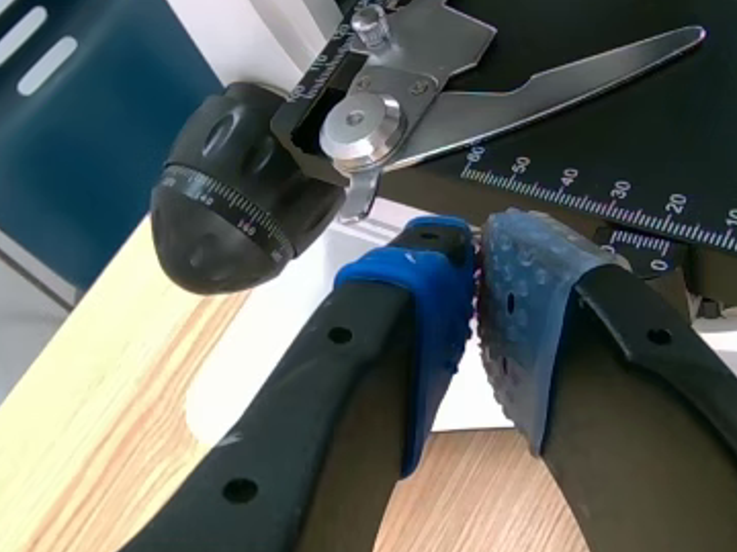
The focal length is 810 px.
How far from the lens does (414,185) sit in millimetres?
161

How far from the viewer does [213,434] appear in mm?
317

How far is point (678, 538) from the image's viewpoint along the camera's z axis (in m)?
0.084

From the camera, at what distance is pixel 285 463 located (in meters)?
0.075

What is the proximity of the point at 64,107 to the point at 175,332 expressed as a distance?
82.9cm

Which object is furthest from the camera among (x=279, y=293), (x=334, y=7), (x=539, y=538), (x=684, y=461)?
(x=279, y=293)

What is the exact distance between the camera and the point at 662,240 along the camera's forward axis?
5.11 inches

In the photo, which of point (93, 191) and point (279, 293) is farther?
point (93, 191)

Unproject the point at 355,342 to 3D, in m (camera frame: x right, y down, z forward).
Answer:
(-0.001, 0.008, 0.095)

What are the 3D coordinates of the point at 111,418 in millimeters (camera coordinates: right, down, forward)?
(-123, 69, 394)

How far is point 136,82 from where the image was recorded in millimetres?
1143

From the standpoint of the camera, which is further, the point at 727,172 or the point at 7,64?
the point at 7,64

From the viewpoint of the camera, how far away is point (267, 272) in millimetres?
247

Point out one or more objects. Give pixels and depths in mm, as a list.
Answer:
- stage clip [561, 80]: 153 mm

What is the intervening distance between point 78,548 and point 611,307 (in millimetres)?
329

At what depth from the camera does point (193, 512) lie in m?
0.070

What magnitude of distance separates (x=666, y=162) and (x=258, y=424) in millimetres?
90

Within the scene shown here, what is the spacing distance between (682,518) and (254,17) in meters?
0.172
